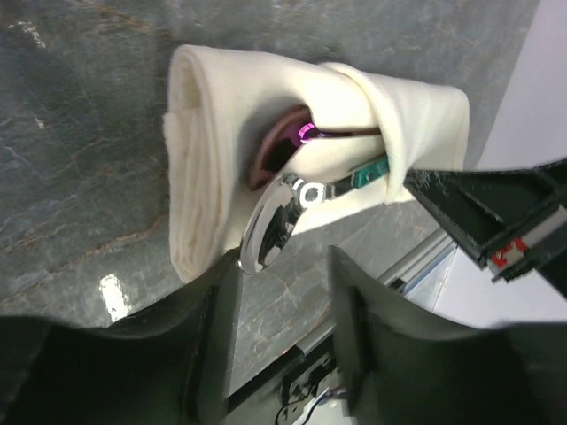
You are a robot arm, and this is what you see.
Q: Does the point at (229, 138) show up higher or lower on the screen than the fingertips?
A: higher
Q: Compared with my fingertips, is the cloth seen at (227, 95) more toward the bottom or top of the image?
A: top
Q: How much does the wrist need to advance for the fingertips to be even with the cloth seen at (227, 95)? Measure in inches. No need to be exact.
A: 1 in
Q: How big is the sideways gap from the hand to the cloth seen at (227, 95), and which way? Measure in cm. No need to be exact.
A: left: 2 cm
